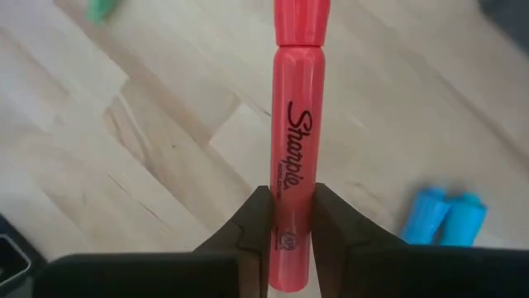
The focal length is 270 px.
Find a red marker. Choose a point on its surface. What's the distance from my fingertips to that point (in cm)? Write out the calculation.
Where the fingertips would meet: at (287, 196), depth: about 10.9 cm
Red marker: at (302, 15), depth: about 7.7 cm
Forward = object depth - fingertip depth = 7.7 - 10.9 = -3.2 cm
Right of the fingertips: about 0.1 cm
Down from the fingertips: about -5.8 cm
Distance = sqrt(forward^2 + right^2 + down^2) = sqrt((-3.2)^2 + 0.1^2 + (-5.8)^2) = 6.6 cm
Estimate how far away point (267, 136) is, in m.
0.186
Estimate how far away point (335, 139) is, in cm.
17.6
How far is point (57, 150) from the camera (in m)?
0.229
